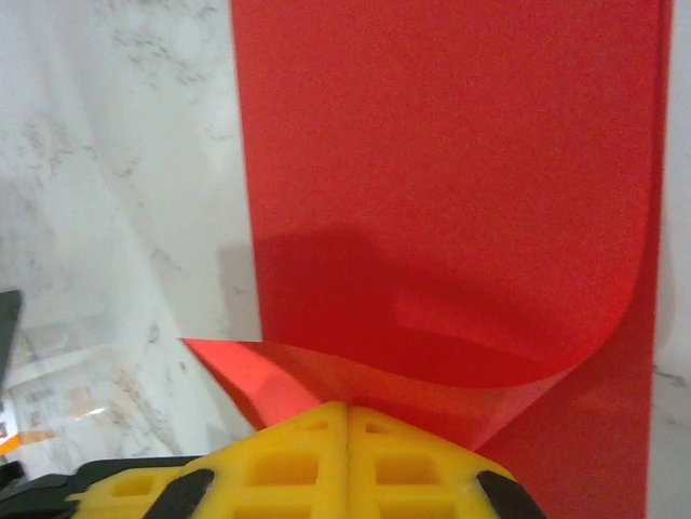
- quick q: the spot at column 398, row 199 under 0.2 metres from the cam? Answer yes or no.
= yes
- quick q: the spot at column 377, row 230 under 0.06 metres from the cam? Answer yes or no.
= no
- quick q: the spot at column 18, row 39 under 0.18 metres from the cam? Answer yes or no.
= no
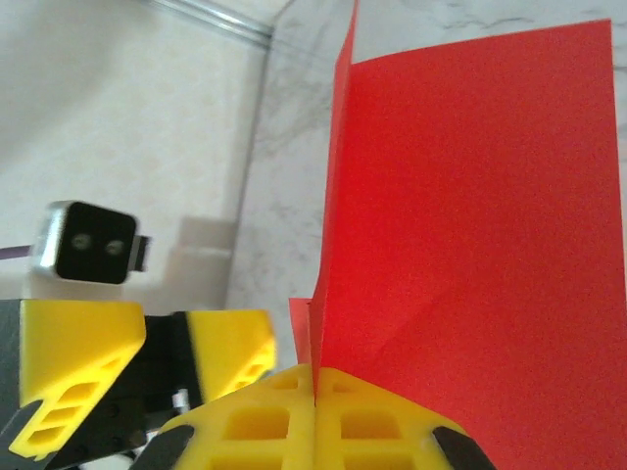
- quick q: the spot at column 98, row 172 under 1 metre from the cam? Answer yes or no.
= yes
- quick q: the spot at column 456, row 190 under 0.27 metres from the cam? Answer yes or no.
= yes
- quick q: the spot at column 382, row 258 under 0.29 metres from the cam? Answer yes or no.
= yes
